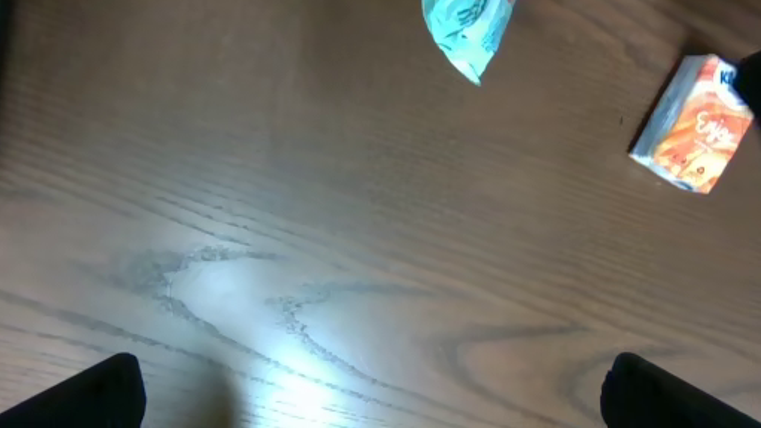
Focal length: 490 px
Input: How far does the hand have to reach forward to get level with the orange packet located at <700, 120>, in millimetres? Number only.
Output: 225
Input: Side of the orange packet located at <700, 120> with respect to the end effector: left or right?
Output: right
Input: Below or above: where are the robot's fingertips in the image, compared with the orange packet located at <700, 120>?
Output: below
